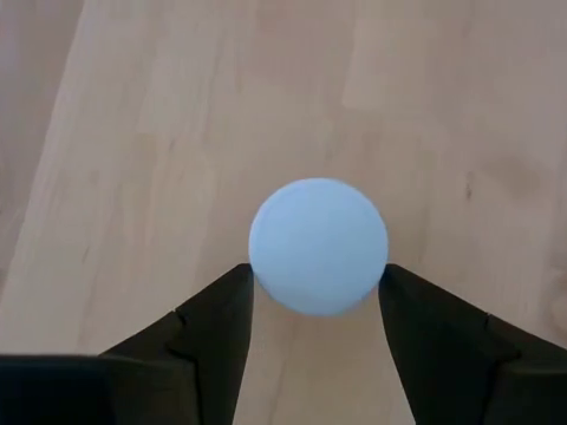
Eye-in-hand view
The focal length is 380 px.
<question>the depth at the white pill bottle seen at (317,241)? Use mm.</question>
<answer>Roughly 100 mm.</answer>
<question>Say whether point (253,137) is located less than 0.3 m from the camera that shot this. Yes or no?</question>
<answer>Yes.</answer>
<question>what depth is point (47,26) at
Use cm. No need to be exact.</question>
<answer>It's 19 cm away.</answer>
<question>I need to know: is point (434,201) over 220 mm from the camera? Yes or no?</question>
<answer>No.</answer>
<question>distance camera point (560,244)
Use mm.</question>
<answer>The depth is 155 mm.</answer>
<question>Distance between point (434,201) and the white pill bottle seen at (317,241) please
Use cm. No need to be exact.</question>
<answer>Roughly 8 cm.</answer>
